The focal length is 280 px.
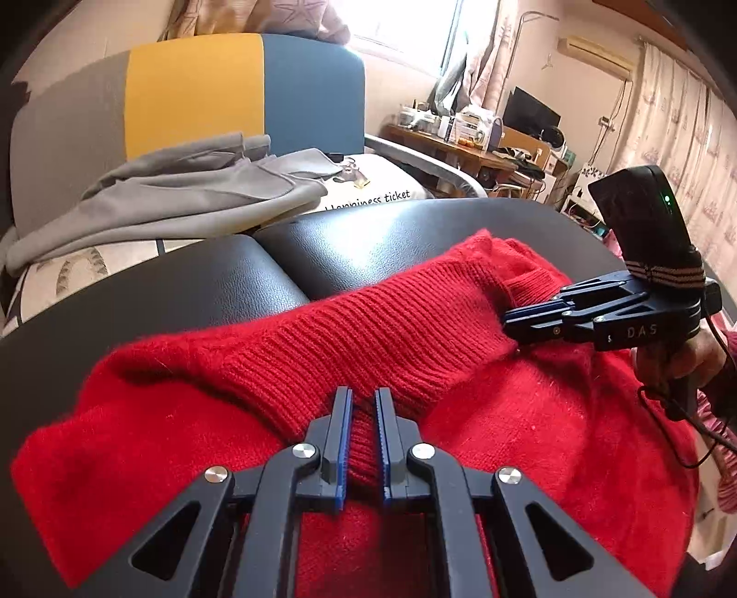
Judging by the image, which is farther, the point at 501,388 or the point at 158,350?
the point at 501,388

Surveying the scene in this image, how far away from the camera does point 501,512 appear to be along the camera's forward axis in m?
0.052

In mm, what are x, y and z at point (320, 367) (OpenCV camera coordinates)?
(-18, 20, 119)

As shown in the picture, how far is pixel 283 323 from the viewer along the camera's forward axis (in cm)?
12.6

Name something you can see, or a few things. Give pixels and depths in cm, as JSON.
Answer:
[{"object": "black leather cushion", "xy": [284, 262], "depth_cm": 23.8}, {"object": "fluffy red knitted sweater", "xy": [530, 413], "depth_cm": 12.0}]

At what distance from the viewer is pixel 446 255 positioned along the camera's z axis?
0.210m

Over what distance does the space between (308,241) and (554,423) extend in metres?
0.248

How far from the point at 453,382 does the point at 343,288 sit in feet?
0.409

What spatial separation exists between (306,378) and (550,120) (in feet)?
9.807

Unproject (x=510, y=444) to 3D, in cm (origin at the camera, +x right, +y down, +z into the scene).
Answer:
(6.6, 5.5, 10.5)

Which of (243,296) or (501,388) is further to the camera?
(243,296)

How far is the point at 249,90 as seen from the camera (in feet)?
1.695

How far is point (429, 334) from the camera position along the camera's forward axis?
0.466 ft

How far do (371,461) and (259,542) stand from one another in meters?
0.064

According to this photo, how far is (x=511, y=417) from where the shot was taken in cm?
11.8

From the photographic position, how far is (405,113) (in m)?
1.088

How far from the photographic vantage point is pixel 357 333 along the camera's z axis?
13.2 cm
